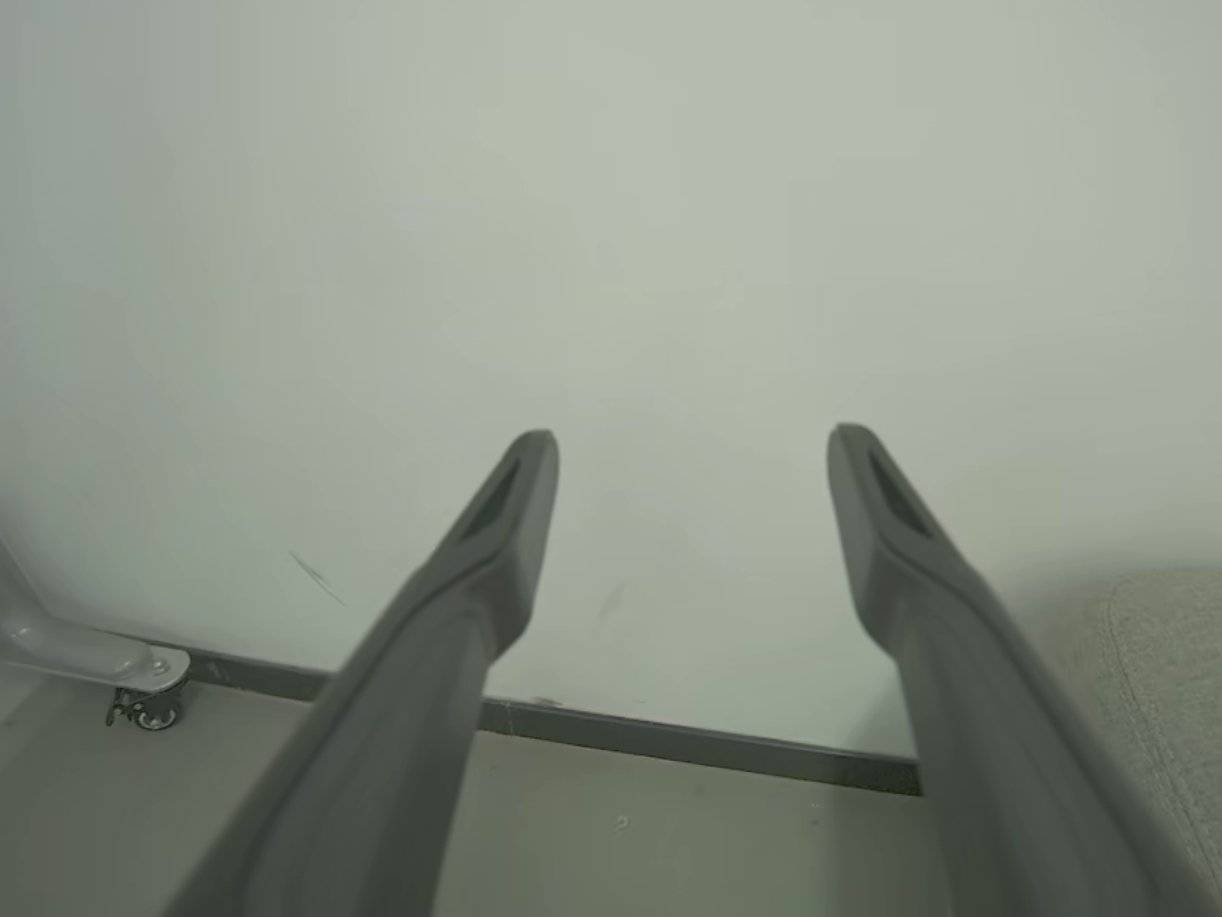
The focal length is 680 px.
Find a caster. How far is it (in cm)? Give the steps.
Location: (149, 709)
Opposite edges: (107, 711), (183, 706)
Size in the image = sqrt((183 - 107)^2 + (711 - 706)^2) = 76 px
Physical size: about 7.3 cm
Depth = focal length * physical size / size in the image = 680 * 7.3 / 76 = 65.3 cm
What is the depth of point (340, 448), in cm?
49.8
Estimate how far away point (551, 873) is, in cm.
54.3
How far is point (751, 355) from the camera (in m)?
0.399
